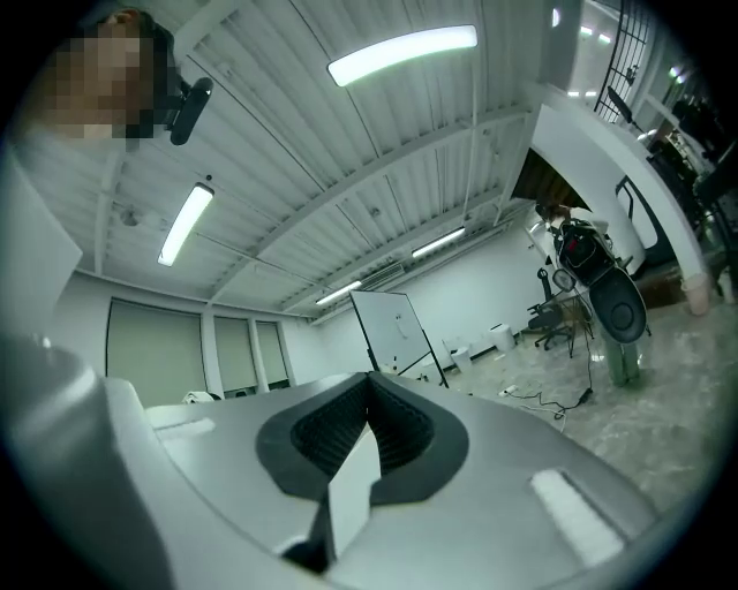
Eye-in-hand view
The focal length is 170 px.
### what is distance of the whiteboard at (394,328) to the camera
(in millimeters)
About 1822 mm

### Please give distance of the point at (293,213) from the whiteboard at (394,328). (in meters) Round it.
About 1.81 m

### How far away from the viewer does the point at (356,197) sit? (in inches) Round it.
About 83 in

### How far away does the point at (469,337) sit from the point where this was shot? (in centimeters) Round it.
About 367 cm

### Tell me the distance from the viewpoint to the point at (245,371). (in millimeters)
About 2730 mm

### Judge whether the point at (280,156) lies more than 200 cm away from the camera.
Nope

